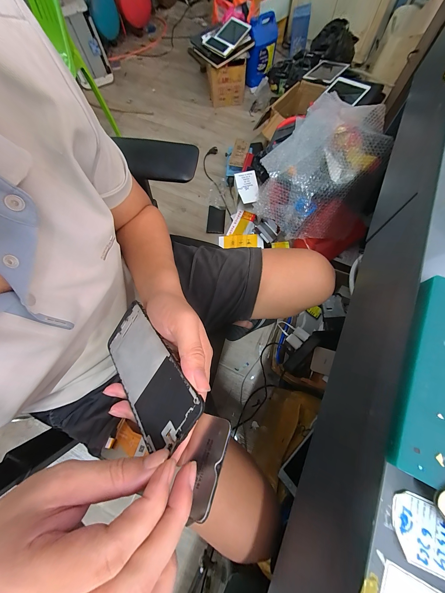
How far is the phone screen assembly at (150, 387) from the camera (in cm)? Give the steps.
Edges: (129, 308), (182, 441)
Actual size ≈ 15.0 cm
Size in pixels = √((182 − 129)² + (441 − 308)²) = 143 px
Focal length ≈ 220 px
Distance = focal length × actual size ÷ size in pixels = 220 × 15.0 ÷ 143 = 23.1 cm
